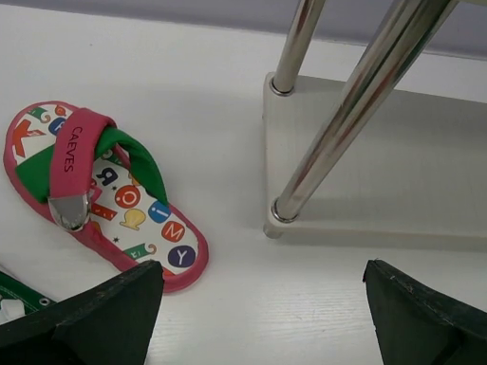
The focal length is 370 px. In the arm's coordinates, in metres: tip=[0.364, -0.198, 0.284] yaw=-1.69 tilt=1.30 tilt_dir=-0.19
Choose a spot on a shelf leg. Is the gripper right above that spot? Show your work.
Shelf leg: pixel (415, 15)
Where the gripper would land: (212, 339)
Gap right in the image: about 0.055 m
Gap up in the image: about 0.102 m
Image right, in the arm's axes = (cos(yaw), sin(yaw)) = (cos(-1.69), sin(-1.69)) = (-0.119, -0.993)
Image up, in the arm's axes = (-sin(yaw), cos(yaw)) = (0.993, -0.119)
Move = gap right * image right + gap up * image up = 0.055 * (-0.119, -0.993) + 0.102 * (0.993, -0.119) = (0.095, -0.067) m
Goal = tip + move = (0.364, -0.198) + (0.095, -0.067) = (0.459, -0.265) m
Length of the move = sqrt(0.095^2 + (-0.067)^2) = 0.116 m
Lined up (within 0.02 m)? 0.116 >= 0.02, so no
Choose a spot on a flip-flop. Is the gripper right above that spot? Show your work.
Flip-flop: pixel (78, 170)
Where the gripper would land: (212, 339)
Gap right in the image: about -0.137 m
Gap up in the image: about 0.137 m
Image right, in the arm's axes = (cos(yaw), sin(yaw)) = (cos(-1.69), sin(-1.69)) = (-0.119, -0.993)
Image up, in the arm's axes = (-sin(yaw), cos(yaw)) = (0.993, -0.119)
Move = gap right * image right + gap up * image up = -0.137 * (-0.119, -0.993) + 0.137 * (0.993, -0.119) = (0.152, 0.120) m
Goal = tip + move = (0.364, -0.198) + (0.152, 0.120) = (0.516, -0.078) m
Length of the move = sqrt(0.152^2 + 0.120^2) = 0.194 m
Lined up (within 0.02 m)? 0.194 >= 0.02, so no
